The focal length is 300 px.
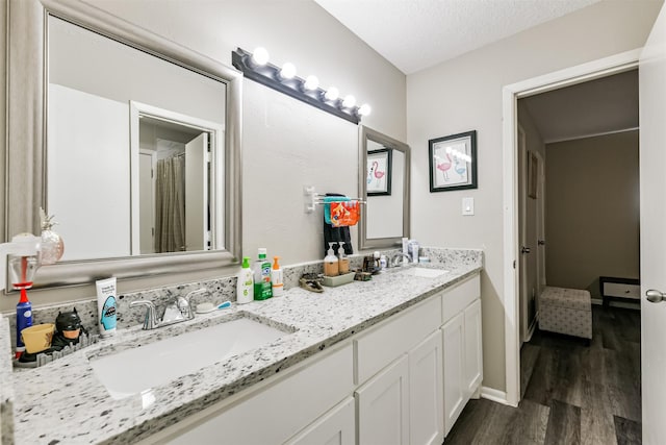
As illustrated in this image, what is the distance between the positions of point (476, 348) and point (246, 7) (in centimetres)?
224

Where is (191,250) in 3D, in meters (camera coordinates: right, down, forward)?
(-0.52, 0.10, 1.11)

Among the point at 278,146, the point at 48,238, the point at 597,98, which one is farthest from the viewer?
the point at 597,98

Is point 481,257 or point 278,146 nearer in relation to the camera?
point 278,146

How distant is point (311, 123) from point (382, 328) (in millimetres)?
1086

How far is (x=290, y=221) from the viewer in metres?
1.47

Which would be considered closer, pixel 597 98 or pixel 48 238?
pixel 48 238

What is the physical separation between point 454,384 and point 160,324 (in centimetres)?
145

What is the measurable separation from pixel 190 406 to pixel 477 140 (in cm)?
215

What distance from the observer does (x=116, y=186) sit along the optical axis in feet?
3.07

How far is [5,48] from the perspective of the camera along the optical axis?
2.51ft

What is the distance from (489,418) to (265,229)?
68.3 inches

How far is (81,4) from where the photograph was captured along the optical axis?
87cm

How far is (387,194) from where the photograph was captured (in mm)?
2146

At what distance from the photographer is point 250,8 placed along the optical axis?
1.30 metres

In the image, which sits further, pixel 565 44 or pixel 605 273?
pixel 605 273

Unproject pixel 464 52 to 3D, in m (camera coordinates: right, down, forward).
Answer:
(0.92, -1.19, 2.11)

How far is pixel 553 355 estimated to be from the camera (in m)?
2.55

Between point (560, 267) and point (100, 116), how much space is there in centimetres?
527

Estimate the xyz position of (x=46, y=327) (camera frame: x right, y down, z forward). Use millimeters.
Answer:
(-698, 256, 731)

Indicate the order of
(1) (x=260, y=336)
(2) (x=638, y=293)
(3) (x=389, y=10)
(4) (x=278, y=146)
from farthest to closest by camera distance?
(2) (x=638, y=293) > (3) (x=389, y=10) > (4) (x=278, y=146) > (1) (x=260, y=336)

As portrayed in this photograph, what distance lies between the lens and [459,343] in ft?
5.49

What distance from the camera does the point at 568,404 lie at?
188 centimetres
